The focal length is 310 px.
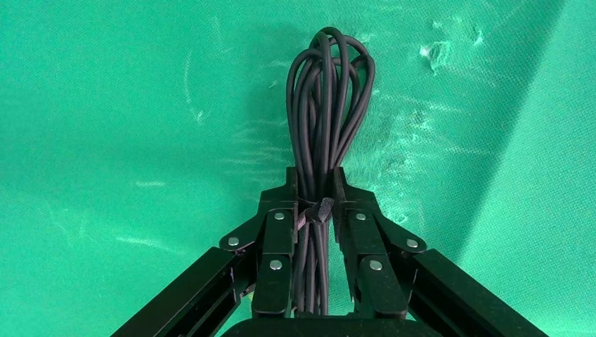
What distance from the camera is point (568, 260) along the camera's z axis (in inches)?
6.66

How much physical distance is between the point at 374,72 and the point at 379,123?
0.093 feet

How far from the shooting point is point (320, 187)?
0.156m

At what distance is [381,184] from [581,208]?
105 mm

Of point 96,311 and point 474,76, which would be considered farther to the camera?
point 96,311

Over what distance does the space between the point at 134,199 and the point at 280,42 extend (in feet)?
0.445

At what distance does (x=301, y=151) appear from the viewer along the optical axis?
15.4 centimetres

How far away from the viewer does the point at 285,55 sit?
0.543 ft

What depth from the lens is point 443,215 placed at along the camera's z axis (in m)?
0.172

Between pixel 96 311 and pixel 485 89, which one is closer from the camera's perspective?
pixel 485 89

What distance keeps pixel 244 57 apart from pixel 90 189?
13.6 centimetres

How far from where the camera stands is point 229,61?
0.171m

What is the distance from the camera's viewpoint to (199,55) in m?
0.172

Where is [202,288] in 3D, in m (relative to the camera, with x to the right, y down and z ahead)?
(-0.028, 0.034, 0.088)

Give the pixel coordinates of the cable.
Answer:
(329, 91)

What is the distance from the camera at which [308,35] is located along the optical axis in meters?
0.162

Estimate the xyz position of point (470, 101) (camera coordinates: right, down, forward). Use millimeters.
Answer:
(89, -37, 157)

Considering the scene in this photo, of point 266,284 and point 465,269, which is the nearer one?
point 266,284
